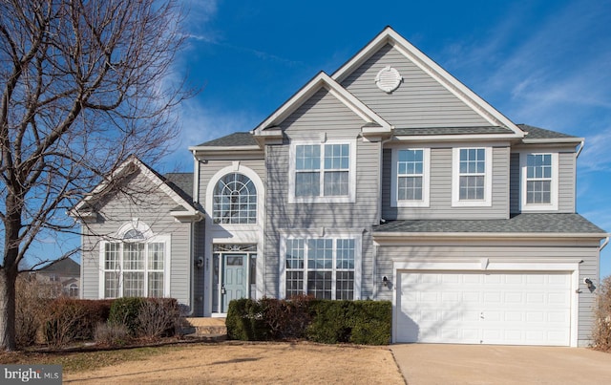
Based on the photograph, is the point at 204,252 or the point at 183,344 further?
the point at 204,252

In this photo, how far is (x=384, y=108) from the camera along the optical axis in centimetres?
1498

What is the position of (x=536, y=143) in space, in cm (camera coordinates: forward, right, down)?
(1405, 720, -152)

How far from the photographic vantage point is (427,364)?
9766 mm

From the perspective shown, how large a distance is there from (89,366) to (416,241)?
8742 mm

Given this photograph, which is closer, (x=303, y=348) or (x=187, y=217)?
(x=303, y=348)

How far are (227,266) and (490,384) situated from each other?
9.39 m

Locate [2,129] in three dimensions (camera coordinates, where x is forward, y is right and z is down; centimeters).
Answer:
(930, -626, -130)

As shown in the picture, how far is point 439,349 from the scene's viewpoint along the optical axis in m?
11.8

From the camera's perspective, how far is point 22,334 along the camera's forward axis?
36.9 ft

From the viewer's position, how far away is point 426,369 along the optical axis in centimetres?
930

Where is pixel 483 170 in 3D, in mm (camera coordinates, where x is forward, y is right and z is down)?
(13703, 5422, -669)

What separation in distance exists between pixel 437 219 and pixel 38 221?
1053 centimetres

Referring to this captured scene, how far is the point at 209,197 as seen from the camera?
1546 cm

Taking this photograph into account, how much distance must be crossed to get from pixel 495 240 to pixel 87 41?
37.2 ft

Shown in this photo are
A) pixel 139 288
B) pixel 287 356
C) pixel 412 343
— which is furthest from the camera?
pixel 139 288

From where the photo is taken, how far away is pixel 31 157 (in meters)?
9.18

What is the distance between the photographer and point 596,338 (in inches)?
476

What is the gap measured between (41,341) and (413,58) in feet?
45.6

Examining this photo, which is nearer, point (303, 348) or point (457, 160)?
point (303, 348)

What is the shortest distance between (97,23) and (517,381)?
10.7 meters

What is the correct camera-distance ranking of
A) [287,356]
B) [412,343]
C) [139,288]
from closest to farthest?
[287,356], [412,343], [139,288]

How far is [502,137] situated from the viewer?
13414 millimetres
